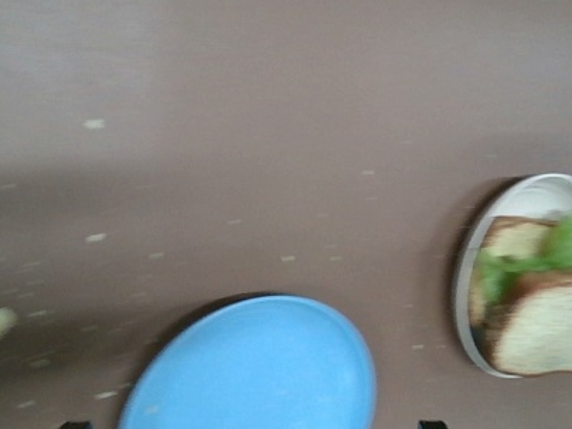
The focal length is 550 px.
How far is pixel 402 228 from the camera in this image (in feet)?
1.50

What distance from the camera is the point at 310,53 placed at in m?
0.39

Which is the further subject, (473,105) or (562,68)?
(562,68)

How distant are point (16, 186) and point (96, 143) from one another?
0.05 meters

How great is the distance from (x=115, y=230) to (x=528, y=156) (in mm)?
377

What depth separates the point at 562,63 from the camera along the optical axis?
1.664 ft

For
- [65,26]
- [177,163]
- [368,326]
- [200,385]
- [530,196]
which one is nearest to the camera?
[65,26]

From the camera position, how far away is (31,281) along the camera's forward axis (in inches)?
13.02

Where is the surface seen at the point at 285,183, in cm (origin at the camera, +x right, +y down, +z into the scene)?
(0.0, -2.2, 39.8)

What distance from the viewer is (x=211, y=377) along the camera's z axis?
39.3 cm

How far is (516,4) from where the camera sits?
0.47 metres

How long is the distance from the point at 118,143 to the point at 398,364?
30.3cm

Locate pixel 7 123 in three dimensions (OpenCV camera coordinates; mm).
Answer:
(-157, -51, 311)

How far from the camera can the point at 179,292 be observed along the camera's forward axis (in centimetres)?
37.5

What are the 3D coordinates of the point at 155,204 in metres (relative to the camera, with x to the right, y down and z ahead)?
(-0.085, -0.006, 0.357)

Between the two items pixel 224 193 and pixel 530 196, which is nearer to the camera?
pixel 224 193

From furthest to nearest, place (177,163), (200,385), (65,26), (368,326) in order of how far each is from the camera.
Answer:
(368,326) > (200,385) > (177,163) > (65,26)

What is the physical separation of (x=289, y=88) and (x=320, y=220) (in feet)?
0.33

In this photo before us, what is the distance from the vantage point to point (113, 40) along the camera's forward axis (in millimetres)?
329

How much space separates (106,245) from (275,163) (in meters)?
0.13

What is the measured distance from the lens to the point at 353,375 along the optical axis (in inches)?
17.34

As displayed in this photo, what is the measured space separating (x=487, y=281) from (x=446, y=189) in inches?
3.45

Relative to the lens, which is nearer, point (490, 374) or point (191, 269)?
point (191, 269)
